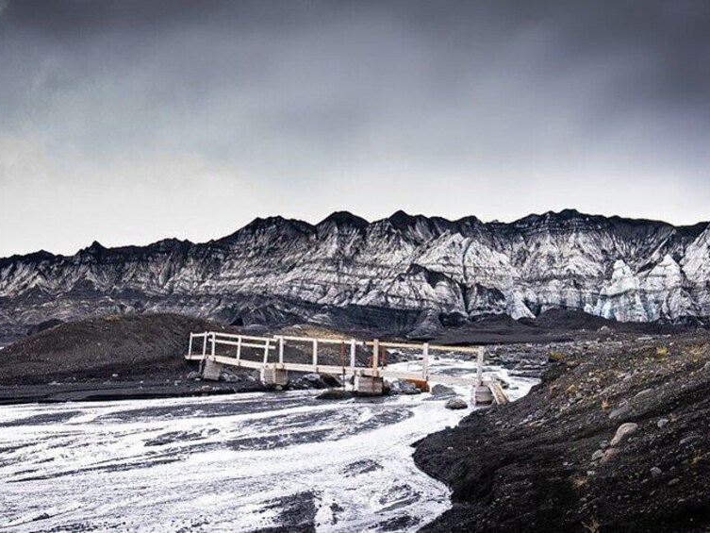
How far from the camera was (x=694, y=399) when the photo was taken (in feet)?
41.1

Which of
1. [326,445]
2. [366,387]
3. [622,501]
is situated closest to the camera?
[622,501]

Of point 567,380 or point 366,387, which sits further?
point 366,387

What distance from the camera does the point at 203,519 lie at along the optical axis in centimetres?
1178

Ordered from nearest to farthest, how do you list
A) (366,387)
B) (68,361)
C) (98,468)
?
(98,468) → (366,387) → (68,361)

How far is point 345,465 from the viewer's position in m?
16.7

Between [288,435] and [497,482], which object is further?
[288,435]

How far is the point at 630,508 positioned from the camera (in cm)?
810

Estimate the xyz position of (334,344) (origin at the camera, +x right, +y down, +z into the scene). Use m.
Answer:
(-2.19, 8.26, 68.10)

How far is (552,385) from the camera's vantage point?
22.6 meters

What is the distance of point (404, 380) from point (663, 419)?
90.4ft

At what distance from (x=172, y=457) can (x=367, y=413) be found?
10.7 m

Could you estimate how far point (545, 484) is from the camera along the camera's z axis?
10.6 metres

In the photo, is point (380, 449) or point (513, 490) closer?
point (513, 490)

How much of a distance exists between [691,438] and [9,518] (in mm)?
11878

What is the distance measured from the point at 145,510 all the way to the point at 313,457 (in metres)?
6.25

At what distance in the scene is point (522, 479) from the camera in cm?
1149

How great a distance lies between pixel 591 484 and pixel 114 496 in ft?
31.2

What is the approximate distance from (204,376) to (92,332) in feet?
32.3

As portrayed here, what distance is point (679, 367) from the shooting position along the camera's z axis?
55.0 ft

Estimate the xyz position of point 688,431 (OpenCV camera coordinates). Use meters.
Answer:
(5.34, 2.64, 10.41)

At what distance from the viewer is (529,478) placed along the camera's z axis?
11.4 metres

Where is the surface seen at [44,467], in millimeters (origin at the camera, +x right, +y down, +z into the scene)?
(-7974, 5165, 16542)
